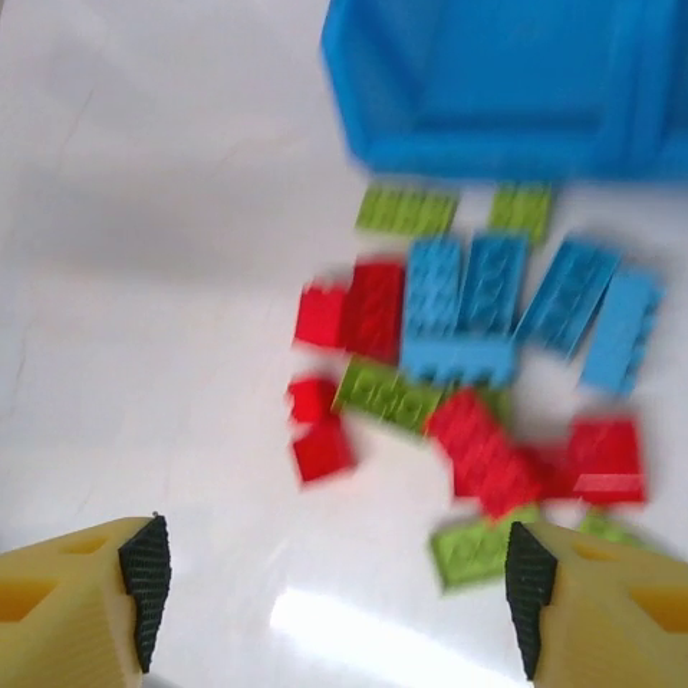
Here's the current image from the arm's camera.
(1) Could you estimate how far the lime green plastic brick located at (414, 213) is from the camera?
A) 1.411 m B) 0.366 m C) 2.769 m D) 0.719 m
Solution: B
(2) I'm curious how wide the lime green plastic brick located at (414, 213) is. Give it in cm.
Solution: 3.1 cm
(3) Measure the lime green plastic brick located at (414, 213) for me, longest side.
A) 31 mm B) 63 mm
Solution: B
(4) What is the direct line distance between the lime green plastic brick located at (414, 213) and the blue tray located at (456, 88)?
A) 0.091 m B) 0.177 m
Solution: A
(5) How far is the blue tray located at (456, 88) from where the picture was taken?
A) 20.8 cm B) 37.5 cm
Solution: B
